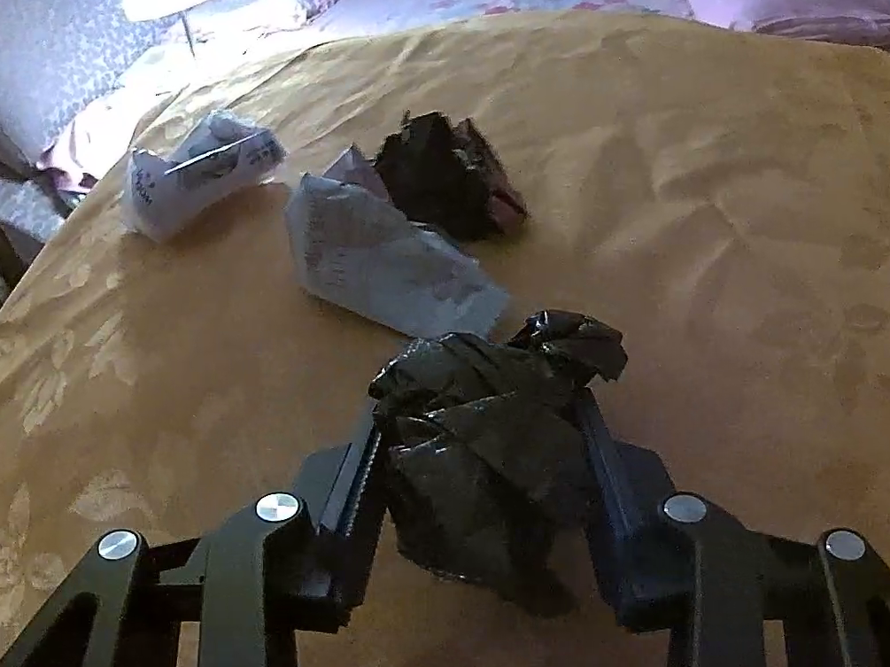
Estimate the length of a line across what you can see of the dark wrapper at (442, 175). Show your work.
Actual size ~ 5.5 cm
Edges: (407, 112), (479, 241)
Size in the image = sqrt((479 - 407)**2 + (241 - 112)**2) = 148 px
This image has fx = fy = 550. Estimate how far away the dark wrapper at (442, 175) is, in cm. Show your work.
Depth = focal length * actual size / size in the image = 550 * 5.5 / 148 = 20.4 cm
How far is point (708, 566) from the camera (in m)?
0.061
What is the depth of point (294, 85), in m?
0.326
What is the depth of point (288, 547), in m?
0.069
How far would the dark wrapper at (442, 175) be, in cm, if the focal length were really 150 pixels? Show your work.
Depth = focal length * actual size / size in the image = 150 * 5.5 / 148 = 5.6 cm
